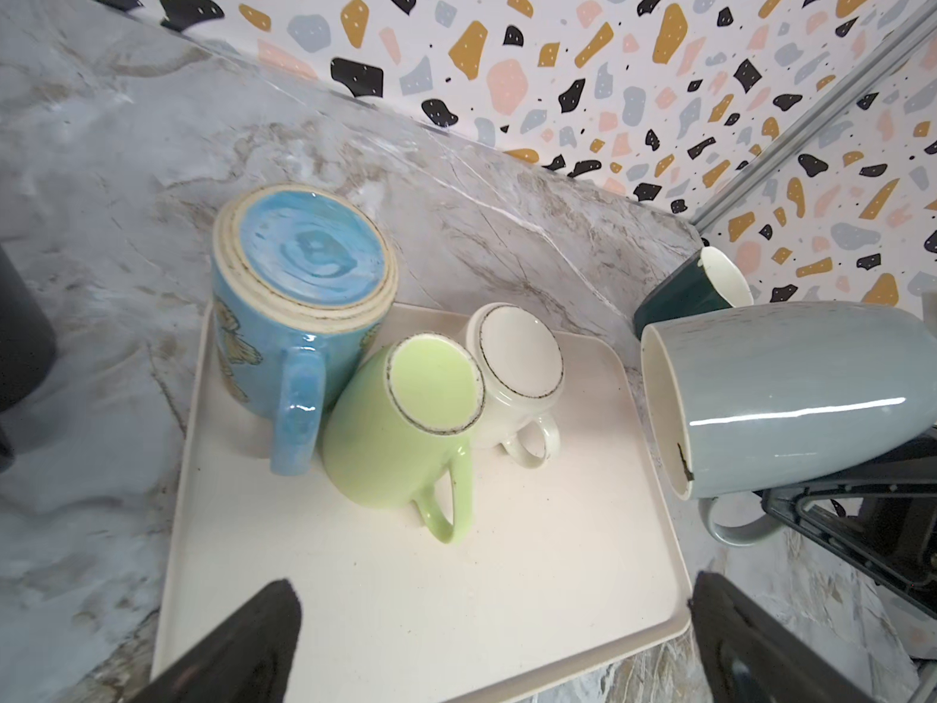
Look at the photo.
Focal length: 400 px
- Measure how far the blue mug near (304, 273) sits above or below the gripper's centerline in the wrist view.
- 4.3 centimetres up.
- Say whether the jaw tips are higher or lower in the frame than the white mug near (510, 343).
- Lower.
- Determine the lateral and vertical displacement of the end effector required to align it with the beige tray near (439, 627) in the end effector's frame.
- 3.7 centimetres left, then 16.2 centimetres down.
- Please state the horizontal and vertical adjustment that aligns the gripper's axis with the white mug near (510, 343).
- 0.9 centimetres right, then 2.1 centimetres down.
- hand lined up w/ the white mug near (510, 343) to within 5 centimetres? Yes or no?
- Yes.
